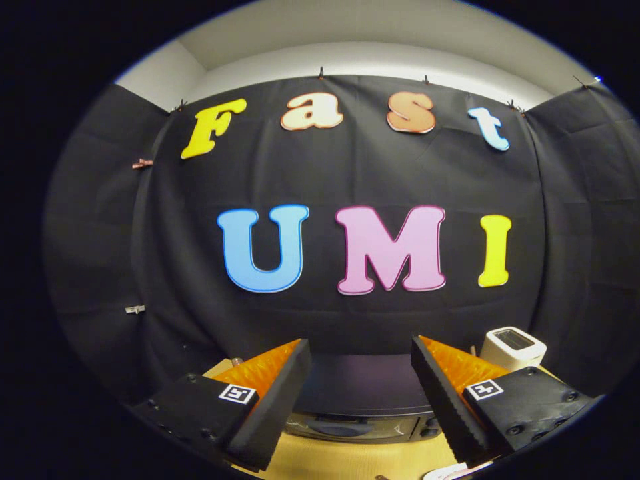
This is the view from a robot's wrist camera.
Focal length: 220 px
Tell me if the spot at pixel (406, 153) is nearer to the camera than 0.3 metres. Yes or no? no
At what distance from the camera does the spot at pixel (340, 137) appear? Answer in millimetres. 666
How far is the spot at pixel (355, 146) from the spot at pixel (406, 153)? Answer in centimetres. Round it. 18
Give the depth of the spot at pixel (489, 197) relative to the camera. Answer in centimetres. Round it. 60
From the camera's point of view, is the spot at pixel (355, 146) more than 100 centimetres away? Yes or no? no
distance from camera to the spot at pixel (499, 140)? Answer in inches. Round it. 23
